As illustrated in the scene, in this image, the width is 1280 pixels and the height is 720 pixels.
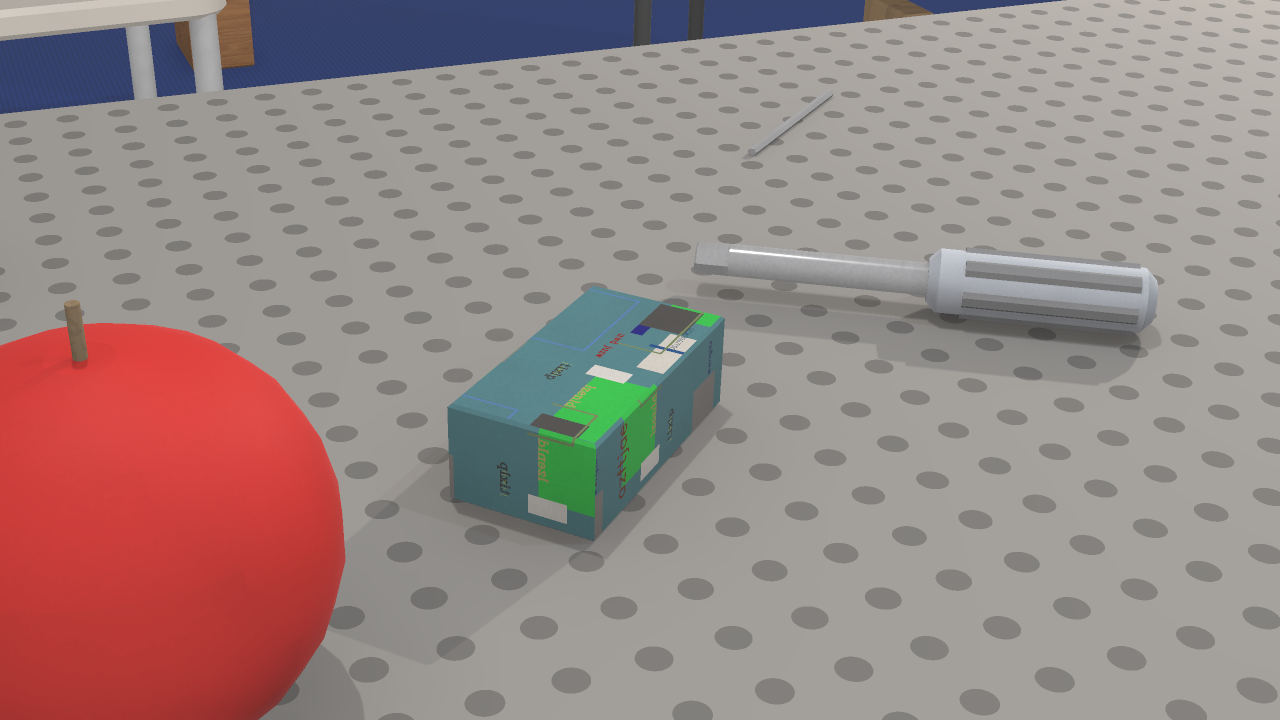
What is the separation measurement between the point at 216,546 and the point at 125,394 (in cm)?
3.0

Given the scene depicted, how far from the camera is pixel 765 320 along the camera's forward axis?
455mm

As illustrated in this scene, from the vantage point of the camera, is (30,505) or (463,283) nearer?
(30,505)

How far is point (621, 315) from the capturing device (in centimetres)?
39.9

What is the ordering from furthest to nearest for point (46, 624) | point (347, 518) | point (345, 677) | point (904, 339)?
point (904, 339), point (347, 518), point (345, 677), point (46, 624)

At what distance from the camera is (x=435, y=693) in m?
0.31

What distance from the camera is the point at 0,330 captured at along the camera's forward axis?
0.44m

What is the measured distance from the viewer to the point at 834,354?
438mm

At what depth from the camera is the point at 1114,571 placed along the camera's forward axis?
1.157 ft

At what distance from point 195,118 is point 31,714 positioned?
1.214ft

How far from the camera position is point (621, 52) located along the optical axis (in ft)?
2.19

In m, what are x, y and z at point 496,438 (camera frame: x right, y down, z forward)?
(-0.032, 0.017, 0.356)

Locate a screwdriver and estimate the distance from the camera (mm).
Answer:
[967,283], 449 mm

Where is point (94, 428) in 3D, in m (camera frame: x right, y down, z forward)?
(-0.087, 0.011, 0.254)

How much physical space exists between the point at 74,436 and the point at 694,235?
280 mm

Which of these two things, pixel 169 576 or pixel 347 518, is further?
pixel 347 518

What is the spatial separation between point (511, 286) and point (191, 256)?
0.323 ft

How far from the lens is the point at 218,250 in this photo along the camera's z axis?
0.49 m
